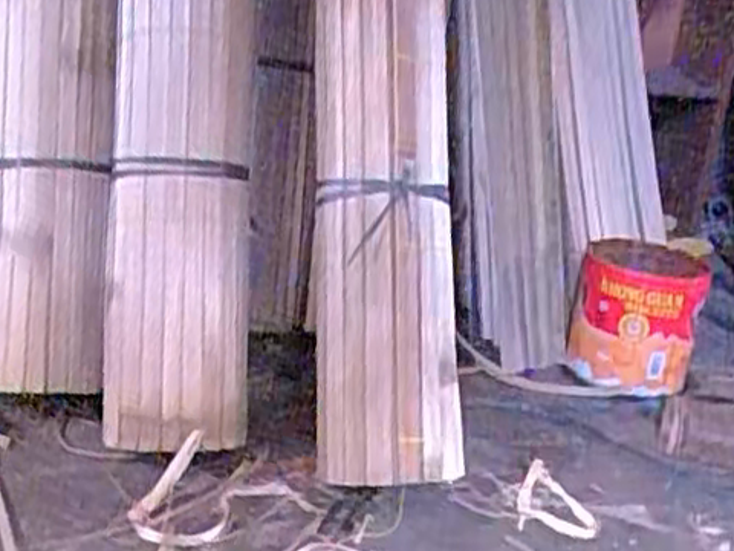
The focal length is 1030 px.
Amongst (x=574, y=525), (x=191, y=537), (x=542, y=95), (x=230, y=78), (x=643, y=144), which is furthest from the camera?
(x=643, y=144)

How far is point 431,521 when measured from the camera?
937 mm

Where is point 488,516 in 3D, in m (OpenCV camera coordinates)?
(0.111, 0.220, 0.946)

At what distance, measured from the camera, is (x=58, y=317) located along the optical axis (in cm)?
106.2

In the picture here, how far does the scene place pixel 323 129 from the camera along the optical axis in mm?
1232

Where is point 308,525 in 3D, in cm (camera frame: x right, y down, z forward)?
(-5.3, 22.5, 93.0)

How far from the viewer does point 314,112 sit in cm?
119.5

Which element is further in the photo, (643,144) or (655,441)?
(643,144)

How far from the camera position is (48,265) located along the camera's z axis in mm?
1064

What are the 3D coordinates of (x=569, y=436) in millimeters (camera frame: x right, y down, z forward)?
(230, 183, 1181)

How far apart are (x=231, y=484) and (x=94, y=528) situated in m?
0.130

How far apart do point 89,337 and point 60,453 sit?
0.440 feet

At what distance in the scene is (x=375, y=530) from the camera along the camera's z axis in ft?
3.043

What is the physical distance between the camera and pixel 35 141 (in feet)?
3.495

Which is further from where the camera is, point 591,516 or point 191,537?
point 591,516

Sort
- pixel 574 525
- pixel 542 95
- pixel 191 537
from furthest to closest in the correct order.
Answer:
pixel 542 95
pixel 574 525
pixel 191 537

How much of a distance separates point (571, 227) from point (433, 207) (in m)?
0.636

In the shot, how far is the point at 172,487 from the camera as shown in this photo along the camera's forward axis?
94.3 centimetres

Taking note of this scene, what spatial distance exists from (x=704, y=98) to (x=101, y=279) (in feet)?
4.339

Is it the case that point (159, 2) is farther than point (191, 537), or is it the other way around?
point (159, 2)

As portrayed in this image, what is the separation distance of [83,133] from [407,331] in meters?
0.392

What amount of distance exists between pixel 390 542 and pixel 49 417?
37.4cm

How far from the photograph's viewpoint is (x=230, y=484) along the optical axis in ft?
3.147
